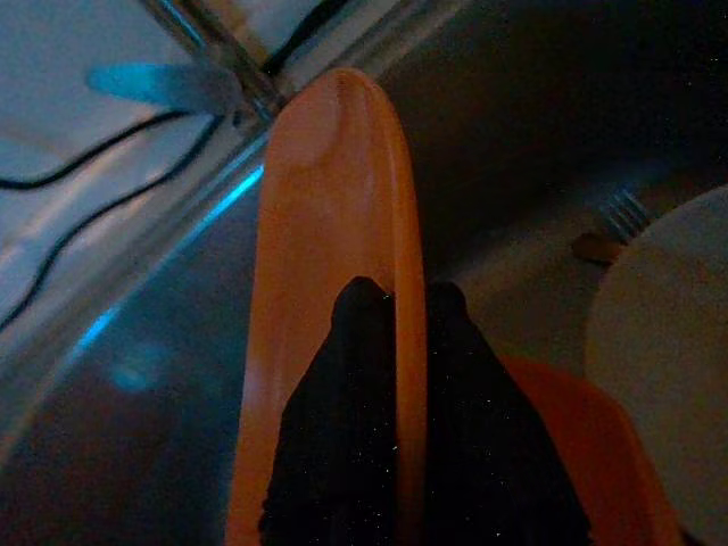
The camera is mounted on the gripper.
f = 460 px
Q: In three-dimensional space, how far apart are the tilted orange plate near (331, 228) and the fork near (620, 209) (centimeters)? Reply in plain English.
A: Straight-line distance, the tilted orange plate near (331, 228) to the fork near (620, 209): 25.5 cm.
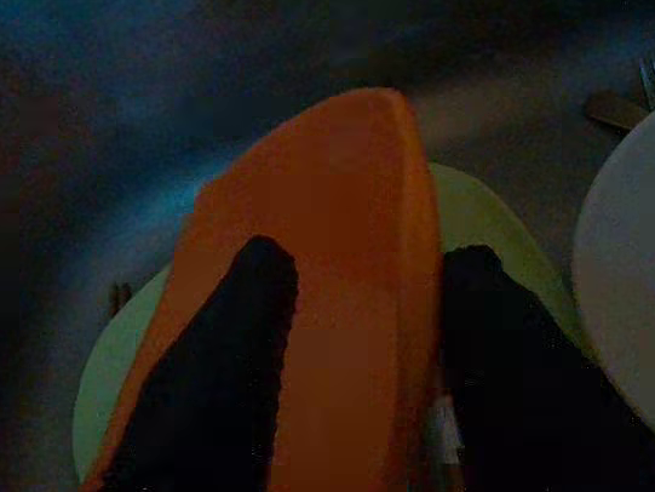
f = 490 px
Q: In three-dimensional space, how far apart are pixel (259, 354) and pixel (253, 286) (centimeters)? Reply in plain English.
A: Straight-line distance, pixel (259, 354) to pixel (253, 286): 1.5 cm.
